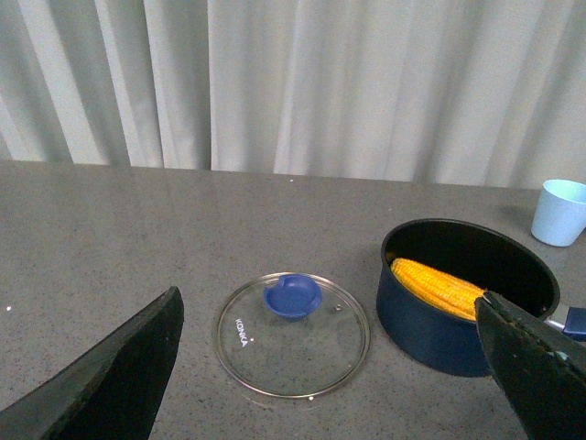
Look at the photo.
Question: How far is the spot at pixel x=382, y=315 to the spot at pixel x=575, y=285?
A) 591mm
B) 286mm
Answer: B

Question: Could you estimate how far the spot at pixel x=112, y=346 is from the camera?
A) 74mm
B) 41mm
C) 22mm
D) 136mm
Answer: A

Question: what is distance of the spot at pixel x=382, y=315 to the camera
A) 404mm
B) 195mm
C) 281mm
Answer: A

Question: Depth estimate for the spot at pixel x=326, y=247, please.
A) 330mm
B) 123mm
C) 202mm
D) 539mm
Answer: D

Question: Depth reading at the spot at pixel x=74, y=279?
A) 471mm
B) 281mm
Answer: A

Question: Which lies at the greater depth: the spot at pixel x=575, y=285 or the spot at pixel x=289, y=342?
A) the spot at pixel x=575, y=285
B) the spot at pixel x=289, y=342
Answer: A

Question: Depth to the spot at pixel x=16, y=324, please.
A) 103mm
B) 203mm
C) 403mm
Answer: C

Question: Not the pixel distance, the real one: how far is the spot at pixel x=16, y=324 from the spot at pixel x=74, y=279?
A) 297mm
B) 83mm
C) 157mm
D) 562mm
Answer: B

